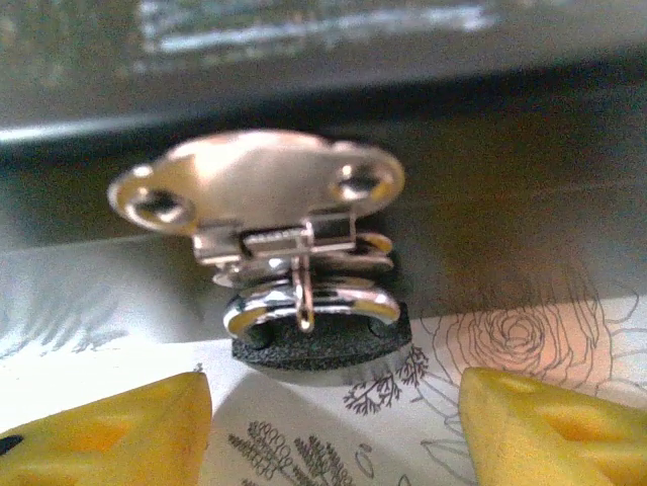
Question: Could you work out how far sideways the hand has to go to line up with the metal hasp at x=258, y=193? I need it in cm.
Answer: 1 centimeter to the left

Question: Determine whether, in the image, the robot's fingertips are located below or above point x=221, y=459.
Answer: above

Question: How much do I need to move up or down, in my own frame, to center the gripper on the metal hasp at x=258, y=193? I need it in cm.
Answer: 6 centimeters up

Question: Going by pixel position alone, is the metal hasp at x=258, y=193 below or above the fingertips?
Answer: above

